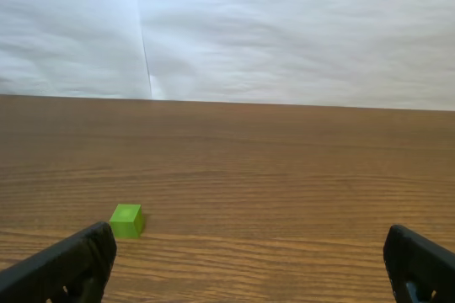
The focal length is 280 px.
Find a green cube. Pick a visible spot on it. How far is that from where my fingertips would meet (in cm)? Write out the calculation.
Where the fingertips would meet: at (248, 239), depth ≈ 9.9 cm
Green cube: at (126, 219), depth ≈ 29.7 cm
Forward = object depth − fingertip depth = 29.7 − 9.9 = 19.8 cm
Right of the fingertips ≈ -13.1 cm
Down from the fingertips ≈ 4.0 cm
Total distance = √(forward² + right² + down²) = √(19.8² + (-13.1)² + 4.0²) = 24.1 cm
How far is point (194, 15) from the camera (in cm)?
53.5
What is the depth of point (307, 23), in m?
0.536
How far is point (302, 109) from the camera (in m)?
0.607
